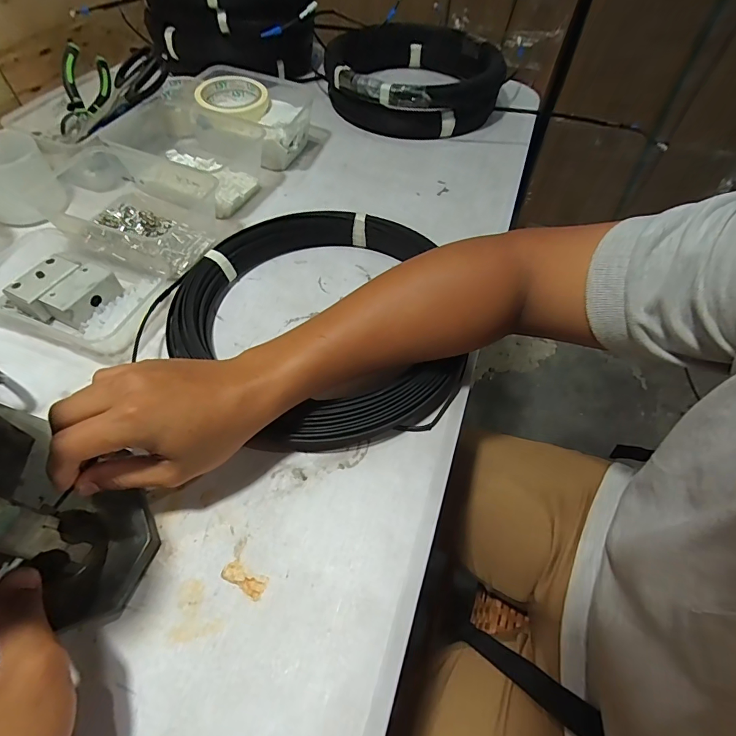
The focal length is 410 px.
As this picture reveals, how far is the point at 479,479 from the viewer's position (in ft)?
1.527

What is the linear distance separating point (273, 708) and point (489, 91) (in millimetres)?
783

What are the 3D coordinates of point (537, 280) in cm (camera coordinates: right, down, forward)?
(12.9, -6.7, 31.2)

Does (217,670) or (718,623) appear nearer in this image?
(718,623)

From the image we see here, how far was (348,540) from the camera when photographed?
1.013 feet

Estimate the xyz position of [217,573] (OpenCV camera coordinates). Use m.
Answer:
(-0.109, 0.148, 0.295)

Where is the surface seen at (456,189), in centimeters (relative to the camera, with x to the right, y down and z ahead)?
(12.4, -25.1, 57.7)

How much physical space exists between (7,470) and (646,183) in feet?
5.131

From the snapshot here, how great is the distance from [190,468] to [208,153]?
53.6 cm

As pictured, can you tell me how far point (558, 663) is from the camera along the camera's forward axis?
36.5 centimetres

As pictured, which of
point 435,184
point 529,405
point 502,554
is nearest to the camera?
point 502,554

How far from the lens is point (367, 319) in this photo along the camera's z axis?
0.314 m

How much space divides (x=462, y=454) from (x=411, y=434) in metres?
0.189

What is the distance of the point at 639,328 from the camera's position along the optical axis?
267 millimetres

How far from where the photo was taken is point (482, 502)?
0.460m

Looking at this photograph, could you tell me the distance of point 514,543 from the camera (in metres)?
0.437

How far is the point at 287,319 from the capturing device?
0.437 m

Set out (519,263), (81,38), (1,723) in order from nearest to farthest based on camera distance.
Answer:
(1,723), (519,263), (81,38)

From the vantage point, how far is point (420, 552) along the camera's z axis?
304mm

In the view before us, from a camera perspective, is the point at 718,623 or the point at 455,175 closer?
the point at 718,623

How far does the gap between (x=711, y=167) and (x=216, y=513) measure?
1561mm

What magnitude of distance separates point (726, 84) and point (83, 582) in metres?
1.564

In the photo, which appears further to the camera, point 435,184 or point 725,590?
point 435,184
